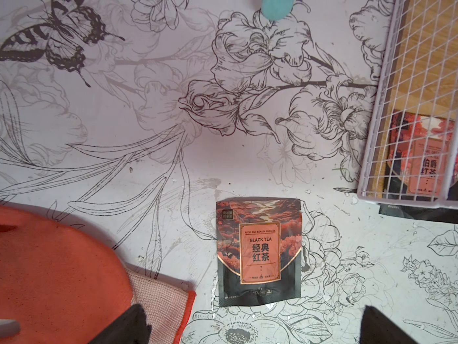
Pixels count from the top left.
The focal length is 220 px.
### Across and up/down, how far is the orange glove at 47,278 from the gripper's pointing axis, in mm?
It's 158 mm left and 42 mm down.

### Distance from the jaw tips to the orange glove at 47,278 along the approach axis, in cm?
6.0 cm from the fingertips.

